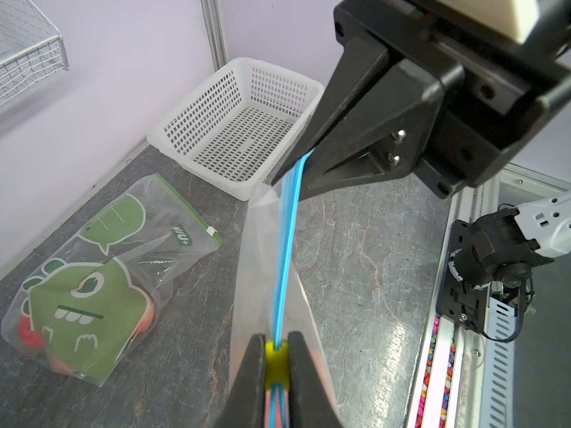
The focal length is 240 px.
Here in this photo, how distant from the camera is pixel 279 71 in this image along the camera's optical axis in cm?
59.5

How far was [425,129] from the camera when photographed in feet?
0.324

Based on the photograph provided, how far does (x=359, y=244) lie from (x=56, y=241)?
0.615m

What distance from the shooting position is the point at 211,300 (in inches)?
16.63

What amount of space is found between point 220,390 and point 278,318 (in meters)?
0.368

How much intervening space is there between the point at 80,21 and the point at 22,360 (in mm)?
558

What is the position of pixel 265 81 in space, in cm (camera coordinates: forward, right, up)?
(62.9, -5.5, 32.7)

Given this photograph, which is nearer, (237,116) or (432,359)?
(432,359)

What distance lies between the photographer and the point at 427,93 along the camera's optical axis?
0.268 feet

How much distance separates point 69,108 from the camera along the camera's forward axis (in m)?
0.451

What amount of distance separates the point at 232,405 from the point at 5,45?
600mm

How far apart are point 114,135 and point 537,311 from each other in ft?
2.998

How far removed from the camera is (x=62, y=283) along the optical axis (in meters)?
0.344

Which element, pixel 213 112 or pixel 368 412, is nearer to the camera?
pixel 368 412

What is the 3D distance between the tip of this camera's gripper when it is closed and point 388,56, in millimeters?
115

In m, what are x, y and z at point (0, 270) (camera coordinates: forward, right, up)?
(0.436, -0.559, -0.104)

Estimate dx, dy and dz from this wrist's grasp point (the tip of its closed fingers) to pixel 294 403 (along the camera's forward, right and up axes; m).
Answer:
(-0.027, 0.008, -0.001)

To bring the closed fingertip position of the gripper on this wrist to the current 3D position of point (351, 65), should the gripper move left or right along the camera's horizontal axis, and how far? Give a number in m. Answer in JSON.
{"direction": "right", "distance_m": 0.032}

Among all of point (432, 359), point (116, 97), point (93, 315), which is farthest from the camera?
point (116, 97)

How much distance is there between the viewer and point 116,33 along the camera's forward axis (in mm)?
474

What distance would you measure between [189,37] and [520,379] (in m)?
0.953

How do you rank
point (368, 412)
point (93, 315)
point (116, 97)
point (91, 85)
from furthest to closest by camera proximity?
point (116, 97)
point (91, 85)
point (368, 412)
point (93, 315)

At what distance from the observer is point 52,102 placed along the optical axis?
0.427 m

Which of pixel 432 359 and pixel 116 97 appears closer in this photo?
pixel 432 359

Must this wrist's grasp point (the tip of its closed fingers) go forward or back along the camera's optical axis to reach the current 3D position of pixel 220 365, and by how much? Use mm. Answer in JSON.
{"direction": "forward", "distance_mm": 280}

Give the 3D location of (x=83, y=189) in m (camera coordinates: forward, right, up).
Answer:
(0.532, -0.474, 0.053)

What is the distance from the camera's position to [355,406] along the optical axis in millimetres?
360
